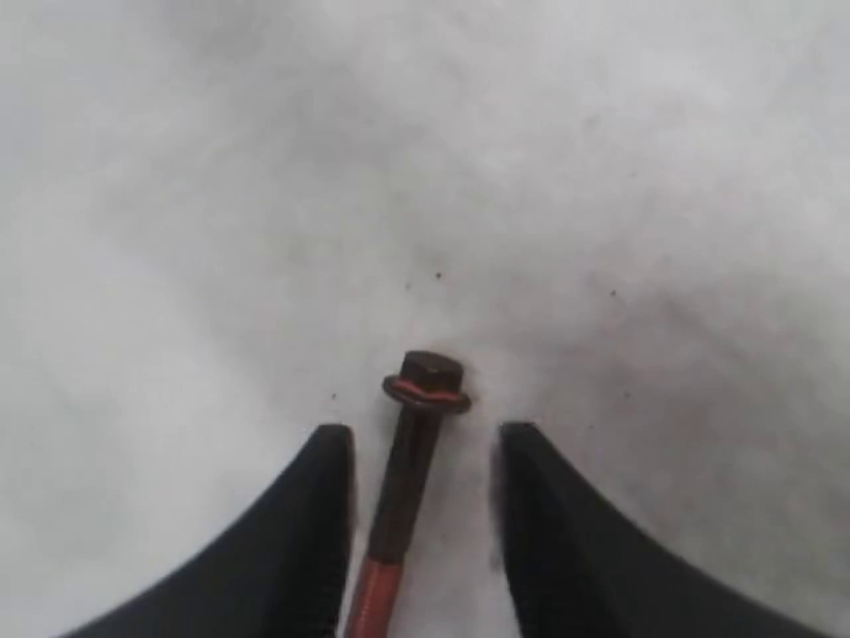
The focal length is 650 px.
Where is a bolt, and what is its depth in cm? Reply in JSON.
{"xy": [426, 386], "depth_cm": 13.8}
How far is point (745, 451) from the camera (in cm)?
14.3
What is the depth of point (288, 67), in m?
0.156
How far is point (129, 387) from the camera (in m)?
0.162
